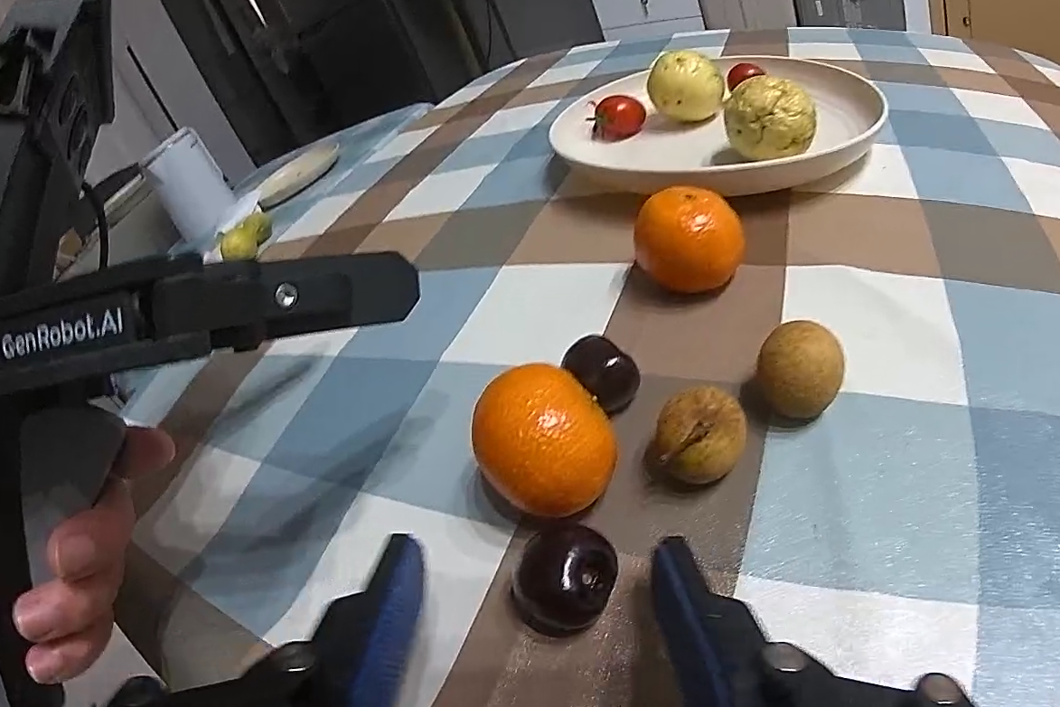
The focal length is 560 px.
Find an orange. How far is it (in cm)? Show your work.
Location: (546, 448)
Edges: (491, 382), (592, 502)
Size in pixels = √((592 − 491)² + (502 − 382)²) = 157 px
Actual size ≈ 5.0 cm
Distance from the camera = focal length × actual size ÷ size in pixels = 560 × 5.0 ÷ 157 = 17.8 cm
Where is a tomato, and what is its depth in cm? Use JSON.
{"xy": [616, 114], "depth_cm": 36.7}
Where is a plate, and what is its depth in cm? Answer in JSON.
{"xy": [667, 151], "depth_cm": 35.1}
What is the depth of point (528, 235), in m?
0.336
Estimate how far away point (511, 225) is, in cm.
35.2
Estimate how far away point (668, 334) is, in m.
0.239
